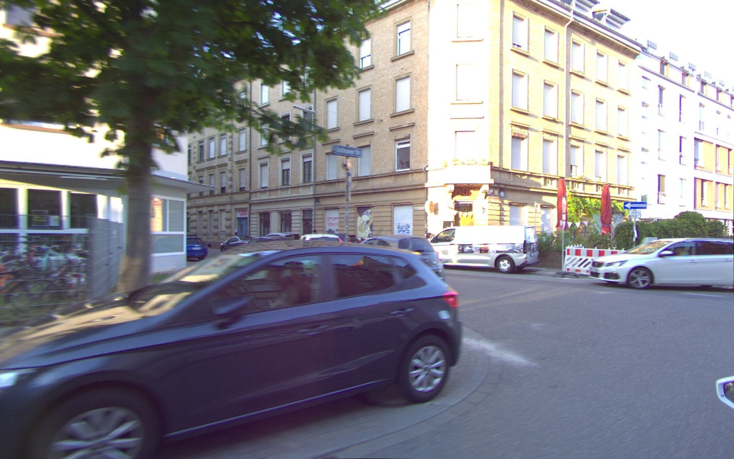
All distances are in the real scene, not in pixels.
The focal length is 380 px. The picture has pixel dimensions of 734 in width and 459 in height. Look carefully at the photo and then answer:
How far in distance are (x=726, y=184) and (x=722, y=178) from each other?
1.23 meters

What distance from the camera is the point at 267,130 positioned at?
197 inches

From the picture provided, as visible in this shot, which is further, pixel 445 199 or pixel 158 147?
pixel 445 199

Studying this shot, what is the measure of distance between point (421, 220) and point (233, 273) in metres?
19.7

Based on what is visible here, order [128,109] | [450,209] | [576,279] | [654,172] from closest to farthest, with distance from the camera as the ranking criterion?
[128,109] < [576,279] < [450,209] < [654,172]

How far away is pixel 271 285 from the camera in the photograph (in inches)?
167

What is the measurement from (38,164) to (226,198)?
24714 millimetres

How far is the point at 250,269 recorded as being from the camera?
291cm

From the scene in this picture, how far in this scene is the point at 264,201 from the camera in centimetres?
3168

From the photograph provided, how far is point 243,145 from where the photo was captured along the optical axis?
33804 mm

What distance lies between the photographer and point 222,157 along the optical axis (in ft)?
117

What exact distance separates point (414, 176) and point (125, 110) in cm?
1900

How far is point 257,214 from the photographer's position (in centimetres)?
3259

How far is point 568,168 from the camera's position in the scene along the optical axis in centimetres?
2537

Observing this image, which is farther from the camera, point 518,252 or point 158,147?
point 518,252

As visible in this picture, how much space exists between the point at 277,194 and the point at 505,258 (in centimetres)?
2016

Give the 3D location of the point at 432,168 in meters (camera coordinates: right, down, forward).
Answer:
(3.56, -3.50, 21.46)

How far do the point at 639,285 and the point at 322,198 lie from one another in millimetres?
20263

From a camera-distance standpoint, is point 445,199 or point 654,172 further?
point 654,172

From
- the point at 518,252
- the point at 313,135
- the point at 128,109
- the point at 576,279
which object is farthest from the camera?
the point at 518,252

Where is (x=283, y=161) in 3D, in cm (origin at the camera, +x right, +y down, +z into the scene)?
(-694, -546, 3023)

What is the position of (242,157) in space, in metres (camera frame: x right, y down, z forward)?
(-11.25, -6.41, 33.42)

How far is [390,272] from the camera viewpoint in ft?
11.6
